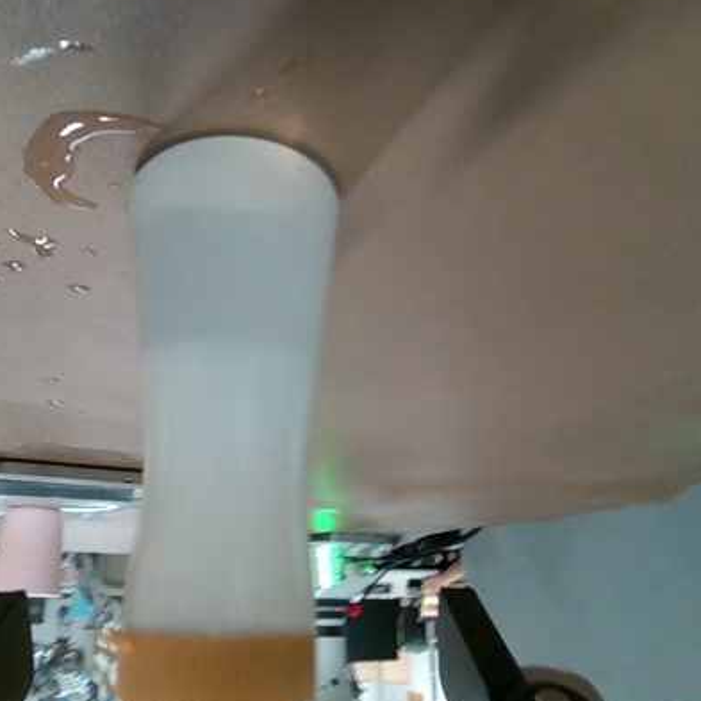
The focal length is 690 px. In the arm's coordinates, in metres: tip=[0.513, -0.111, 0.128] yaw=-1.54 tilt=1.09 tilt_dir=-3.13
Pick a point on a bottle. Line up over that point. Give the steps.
Bottle: pixel (225, 448)
Where the gripper would land: (256, 141)
Gap right in the picture ≈ -0.005 m
Gap up in the picture ≈ -0.013 m
Picture right, in the arm's axes = (cos(yaw), sin(yaw)) = (cos(-1.54), sin(-1.54)) = (0.031, -1.000)
Picture up, in the arm's axes = (-sin(yaw), cos(yaw)) = (1.000, 0.031)
Move = gap right × picture right + gap up × picture up = -0.005 × (0.031, -1.000) + (-0.013) × (1.000, 0.031) = (-0.013, 0.005) m
Target = tip + move = (0.513, -0.111) + (-0.013, 0.005) = (0.500, -0.106) m
Distance to move = √((-0.013)² + 0.005²) = 0.014 m
Already lined up (within 0.02 m)? 0.014 < 0.02, so yes
